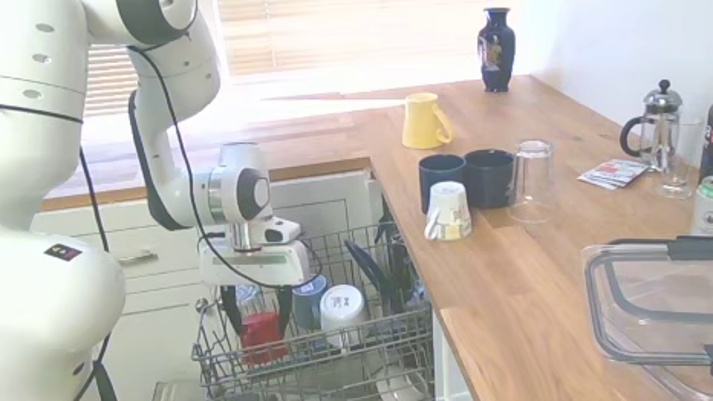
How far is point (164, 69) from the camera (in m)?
0.77
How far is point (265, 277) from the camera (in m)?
1.07
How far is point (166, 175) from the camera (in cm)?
93.1
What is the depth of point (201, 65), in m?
0.79
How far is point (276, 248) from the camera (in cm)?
105.5
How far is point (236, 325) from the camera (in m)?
1.10
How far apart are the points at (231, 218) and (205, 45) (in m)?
0.29
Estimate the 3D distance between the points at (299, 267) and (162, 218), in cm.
24.2
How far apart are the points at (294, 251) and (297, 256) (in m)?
0.01
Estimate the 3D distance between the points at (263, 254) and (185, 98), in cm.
36.2
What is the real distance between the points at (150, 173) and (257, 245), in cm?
23.3
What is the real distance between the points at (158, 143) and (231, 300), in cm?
35.1
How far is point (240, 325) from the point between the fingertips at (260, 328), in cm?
4.0
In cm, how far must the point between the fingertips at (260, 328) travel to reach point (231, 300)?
7.4
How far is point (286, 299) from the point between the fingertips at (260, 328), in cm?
8.0
